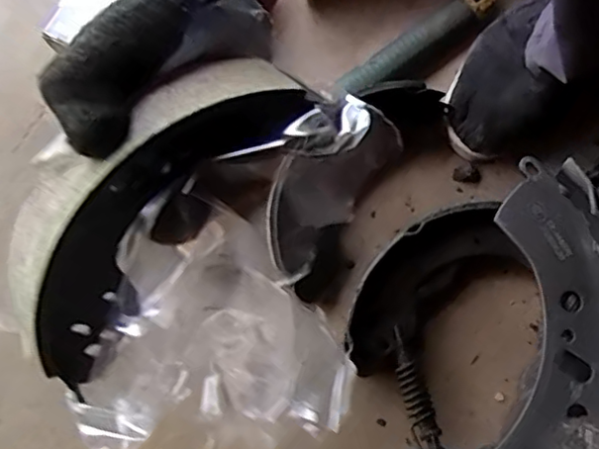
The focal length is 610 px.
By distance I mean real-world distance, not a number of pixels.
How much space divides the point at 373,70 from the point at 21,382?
0.390 m

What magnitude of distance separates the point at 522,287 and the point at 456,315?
0.061 meters

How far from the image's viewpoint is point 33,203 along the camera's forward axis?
309 millimetres

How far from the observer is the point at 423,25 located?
0.557 m

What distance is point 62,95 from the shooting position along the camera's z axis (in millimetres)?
286

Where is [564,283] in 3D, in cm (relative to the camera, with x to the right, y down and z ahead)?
(12.3, 2.7, 26.6)

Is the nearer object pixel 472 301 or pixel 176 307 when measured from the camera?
pixel 176 307

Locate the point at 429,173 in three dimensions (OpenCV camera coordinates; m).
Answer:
(0.117, -0.044, 0.535)

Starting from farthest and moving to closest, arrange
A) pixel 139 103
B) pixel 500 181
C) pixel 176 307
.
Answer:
pixel 500 181
pixel 176 307
pixel 139 103

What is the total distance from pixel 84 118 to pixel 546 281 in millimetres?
214

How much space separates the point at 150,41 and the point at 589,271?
0.228 m

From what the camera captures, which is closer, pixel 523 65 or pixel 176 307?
pixel 176 307

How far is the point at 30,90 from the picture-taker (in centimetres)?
60.3

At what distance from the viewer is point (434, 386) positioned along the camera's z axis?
487 mm

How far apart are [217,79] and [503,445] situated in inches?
8.55

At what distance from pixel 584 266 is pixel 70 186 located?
0.236m

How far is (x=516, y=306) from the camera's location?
0.490 m

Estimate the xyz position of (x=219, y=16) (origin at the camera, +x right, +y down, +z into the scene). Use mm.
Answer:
(-35, -97, 312)

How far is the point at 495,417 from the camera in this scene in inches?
18.61

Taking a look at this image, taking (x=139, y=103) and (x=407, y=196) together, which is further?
(x=407, y=196)

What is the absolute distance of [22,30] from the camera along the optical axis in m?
0.631

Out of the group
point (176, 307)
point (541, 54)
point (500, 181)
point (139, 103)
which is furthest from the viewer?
point (500, 181)

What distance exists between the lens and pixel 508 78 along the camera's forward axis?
1.639 ft
